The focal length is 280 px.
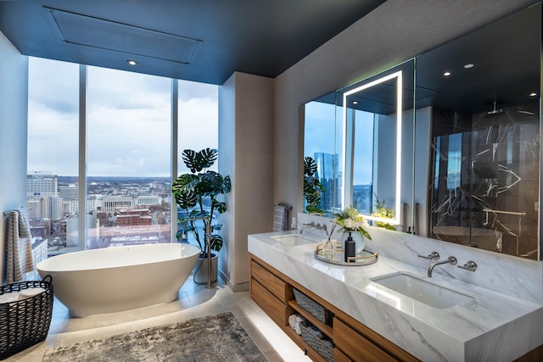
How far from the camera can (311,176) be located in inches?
121

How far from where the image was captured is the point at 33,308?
237 cm

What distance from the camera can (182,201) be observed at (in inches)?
151

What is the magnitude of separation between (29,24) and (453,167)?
361cm

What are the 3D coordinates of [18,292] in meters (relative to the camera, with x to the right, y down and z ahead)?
(-2.22, 0.98, 2.48)

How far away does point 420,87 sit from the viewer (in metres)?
1.89

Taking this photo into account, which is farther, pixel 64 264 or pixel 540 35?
pixel 64 264

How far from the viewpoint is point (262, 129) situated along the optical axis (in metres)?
3.79

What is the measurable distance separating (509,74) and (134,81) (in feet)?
13.4

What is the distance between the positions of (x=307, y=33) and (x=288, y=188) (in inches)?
67.0

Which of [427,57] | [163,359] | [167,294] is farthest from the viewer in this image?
[167,294]

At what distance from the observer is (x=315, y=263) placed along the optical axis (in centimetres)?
206

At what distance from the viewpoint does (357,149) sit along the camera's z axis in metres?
2.48

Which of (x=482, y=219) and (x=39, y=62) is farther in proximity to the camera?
(x=39, y=62)

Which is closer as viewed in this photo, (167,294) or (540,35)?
(540,35)

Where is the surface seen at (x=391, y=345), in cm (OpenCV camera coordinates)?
(58, 80, 137)

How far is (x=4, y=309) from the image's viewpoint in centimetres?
220

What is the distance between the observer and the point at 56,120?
3584mm

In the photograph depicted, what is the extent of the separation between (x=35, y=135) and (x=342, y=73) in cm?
370

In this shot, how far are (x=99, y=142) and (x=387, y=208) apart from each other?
144 inches

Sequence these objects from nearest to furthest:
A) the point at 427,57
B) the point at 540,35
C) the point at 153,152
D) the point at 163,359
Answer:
the point at 540,35 < the point at 427,57 < the point at 163,359 < the point at 153,152

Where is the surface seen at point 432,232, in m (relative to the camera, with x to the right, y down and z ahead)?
(1.02, 0.33, 1.80)

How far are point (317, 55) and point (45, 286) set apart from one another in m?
3.44
